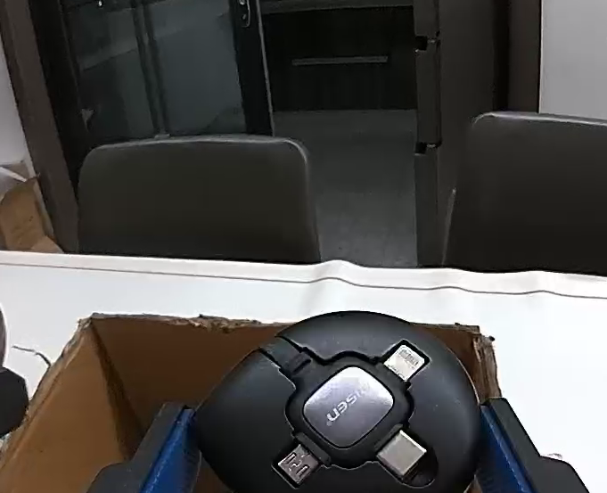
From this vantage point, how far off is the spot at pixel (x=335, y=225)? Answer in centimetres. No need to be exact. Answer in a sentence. In camera coordinates, the spot at pixel (x=335, y=225) has a depth of 216 centimetres.
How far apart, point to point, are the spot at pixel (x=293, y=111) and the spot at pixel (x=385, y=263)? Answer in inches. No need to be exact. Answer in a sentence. The vector from the spot at pixel (x=293, y=111) to the spot at pixel (x=385, y=263) has a length of 70 inches.
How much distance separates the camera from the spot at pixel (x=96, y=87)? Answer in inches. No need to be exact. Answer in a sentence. From the lens, the spot at pixel (x=96, y=87) is about 64 inches away.
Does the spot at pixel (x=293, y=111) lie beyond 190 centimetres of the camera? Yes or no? yes
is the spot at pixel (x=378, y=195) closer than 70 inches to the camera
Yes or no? no
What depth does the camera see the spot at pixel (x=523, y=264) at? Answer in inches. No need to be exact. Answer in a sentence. The spot at pixel (x=523, y=264) appears at a camera distance of 28 inches.
